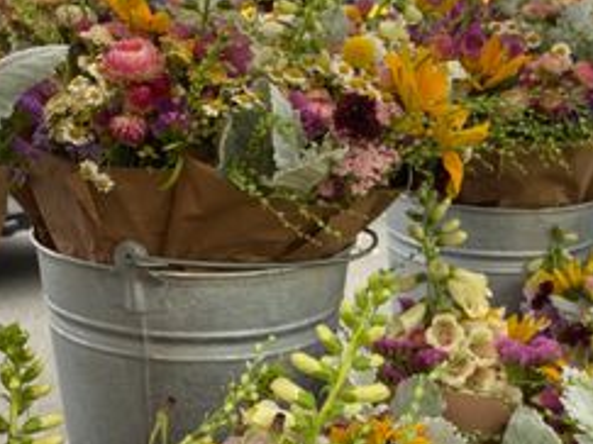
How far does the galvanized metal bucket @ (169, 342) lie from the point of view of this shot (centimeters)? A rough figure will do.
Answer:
157 centimeters.
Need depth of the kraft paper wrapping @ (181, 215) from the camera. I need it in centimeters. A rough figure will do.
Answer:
152 centimeters.
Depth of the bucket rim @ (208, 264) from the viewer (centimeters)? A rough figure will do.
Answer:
153 centimeters.
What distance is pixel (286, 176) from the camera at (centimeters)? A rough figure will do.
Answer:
146 centimeters.
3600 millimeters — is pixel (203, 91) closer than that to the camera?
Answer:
Yes.
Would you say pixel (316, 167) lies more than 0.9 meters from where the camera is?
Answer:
Yes.
